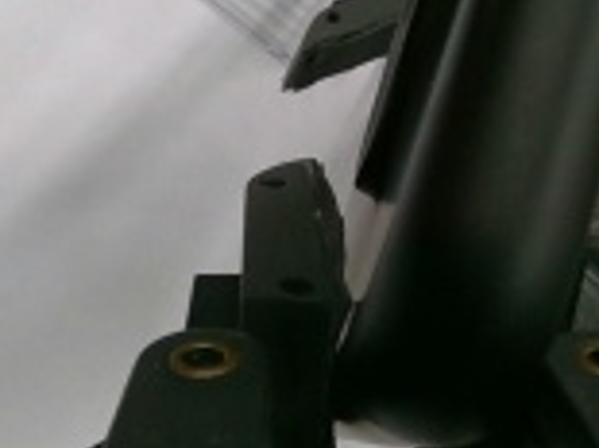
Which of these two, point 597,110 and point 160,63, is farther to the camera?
point 160,63

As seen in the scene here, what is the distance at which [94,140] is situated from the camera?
0.922 ft

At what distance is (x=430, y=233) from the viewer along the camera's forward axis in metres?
0.074

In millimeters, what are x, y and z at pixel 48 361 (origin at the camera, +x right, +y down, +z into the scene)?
(-71, 39, 237)

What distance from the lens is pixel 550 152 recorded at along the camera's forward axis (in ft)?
0.237

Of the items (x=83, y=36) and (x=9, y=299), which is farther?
(x=83, y=36)

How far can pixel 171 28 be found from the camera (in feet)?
1.062

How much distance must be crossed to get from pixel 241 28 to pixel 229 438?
293 millimetres

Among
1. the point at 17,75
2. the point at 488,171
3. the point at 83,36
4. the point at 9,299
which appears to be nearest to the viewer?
the point at 488,171

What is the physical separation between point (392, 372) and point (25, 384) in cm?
17.8

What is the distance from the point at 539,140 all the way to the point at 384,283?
0.019m

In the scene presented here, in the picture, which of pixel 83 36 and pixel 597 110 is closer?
pixel 597 110

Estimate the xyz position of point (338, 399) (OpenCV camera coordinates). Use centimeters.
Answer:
(0.4, 1.8, 8.4)

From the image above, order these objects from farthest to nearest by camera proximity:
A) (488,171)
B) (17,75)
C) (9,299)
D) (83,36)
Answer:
(83,36), (17,75), (9,299), (488,171)

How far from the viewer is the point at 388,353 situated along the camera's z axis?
3.04 inches

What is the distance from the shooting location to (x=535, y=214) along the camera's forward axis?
0.073m

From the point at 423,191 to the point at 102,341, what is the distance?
0.190 metres

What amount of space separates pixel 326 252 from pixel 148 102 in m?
0.214

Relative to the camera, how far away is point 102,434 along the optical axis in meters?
0.234

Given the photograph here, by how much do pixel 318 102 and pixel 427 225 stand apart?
276mm

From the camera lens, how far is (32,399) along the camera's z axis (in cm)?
23.0

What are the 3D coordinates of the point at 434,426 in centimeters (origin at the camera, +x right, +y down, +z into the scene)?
(1.3, 1.9, 7.8)

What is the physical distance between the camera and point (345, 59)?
0.700 ft
